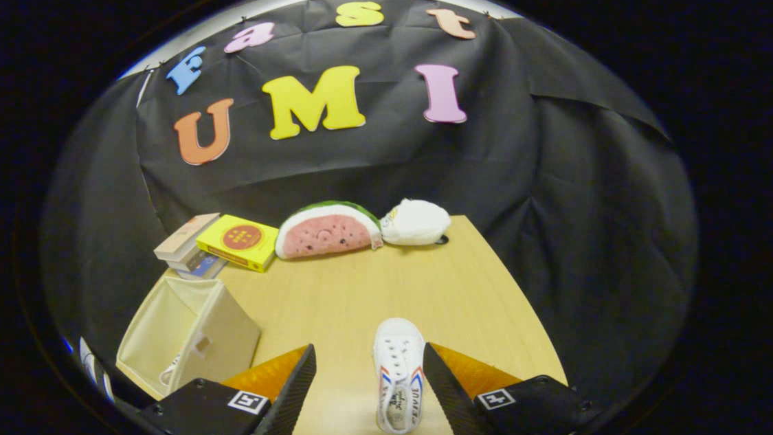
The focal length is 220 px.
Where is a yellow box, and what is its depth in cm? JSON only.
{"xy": [240, 240], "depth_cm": 57.9}
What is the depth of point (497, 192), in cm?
79.7
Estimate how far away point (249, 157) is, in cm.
68.7
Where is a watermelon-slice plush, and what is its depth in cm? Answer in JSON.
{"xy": [328, 231], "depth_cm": 56.4}
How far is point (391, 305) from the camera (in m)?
0.428
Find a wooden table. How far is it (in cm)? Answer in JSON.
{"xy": [367, 294], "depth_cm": 46.3}
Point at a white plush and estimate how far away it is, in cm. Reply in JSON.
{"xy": [416, 222], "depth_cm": 55.1}
